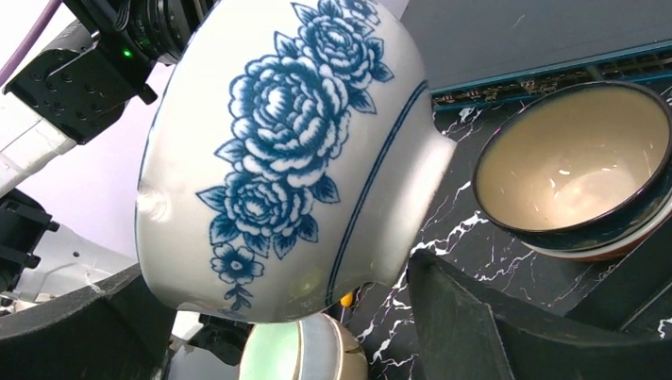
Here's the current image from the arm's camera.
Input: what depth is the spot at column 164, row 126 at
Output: That's 8.3 centimetres.
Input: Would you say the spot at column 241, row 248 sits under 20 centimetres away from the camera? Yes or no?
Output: yes
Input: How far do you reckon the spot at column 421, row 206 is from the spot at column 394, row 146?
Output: Around 1.7 centimetres, point to point.
